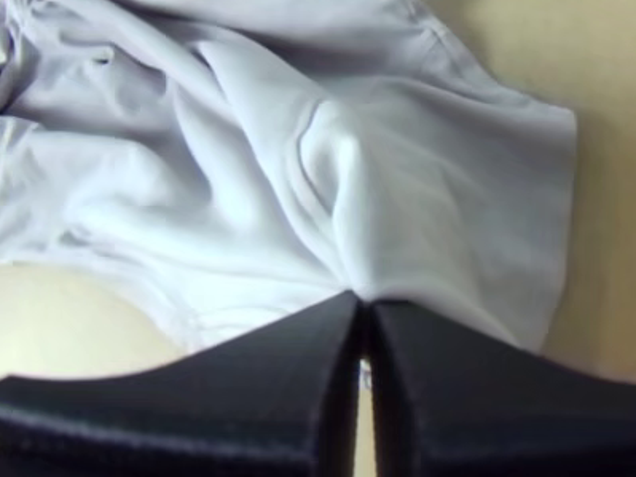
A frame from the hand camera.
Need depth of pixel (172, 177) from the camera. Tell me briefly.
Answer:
Its depth is about 0.255 m.
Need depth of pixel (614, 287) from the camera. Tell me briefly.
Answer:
Its depth is about 0.215 m.
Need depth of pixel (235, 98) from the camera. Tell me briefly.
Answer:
Its depth is about 0.226 m.
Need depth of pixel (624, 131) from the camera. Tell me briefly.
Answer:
Its depth is about 0.219 m.
